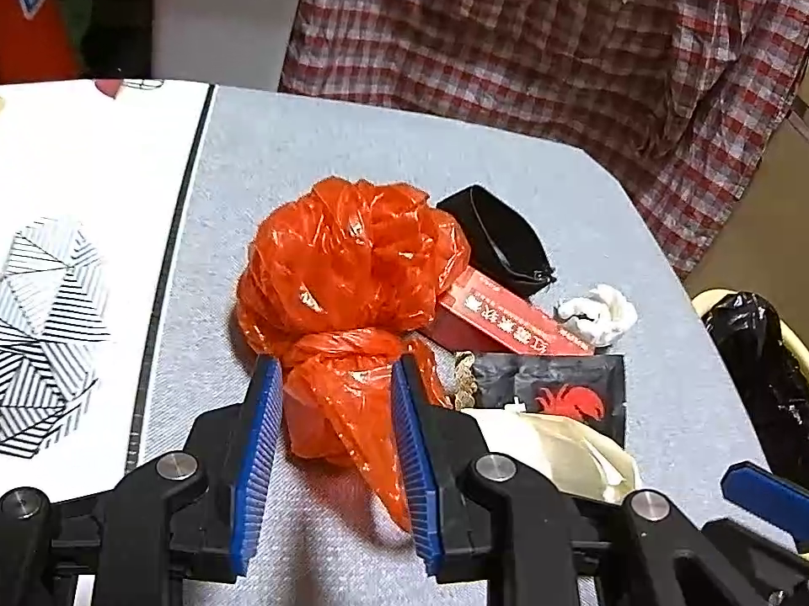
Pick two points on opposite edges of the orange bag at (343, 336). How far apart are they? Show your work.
Physical size ≈ 10.3 cm
Endpoints: (325, 459), (366, 182)
Size in the image = √((366 - 325)² + (459 - 182)²) = 280 px
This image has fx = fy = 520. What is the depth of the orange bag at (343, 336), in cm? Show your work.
Distance from the camera = focal length × physical size / size in the image = 520 × 10.3 / 280 = 19.1 cm
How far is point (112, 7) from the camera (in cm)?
68.8
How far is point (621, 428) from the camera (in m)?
0.199
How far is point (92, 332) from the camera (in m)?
0.199
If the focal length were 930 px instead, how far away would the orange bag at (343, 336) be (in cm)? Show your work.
Distance from the camera = focal length × physical size / size in the image = 930 × 10.3 / 280 = 34.2 cm
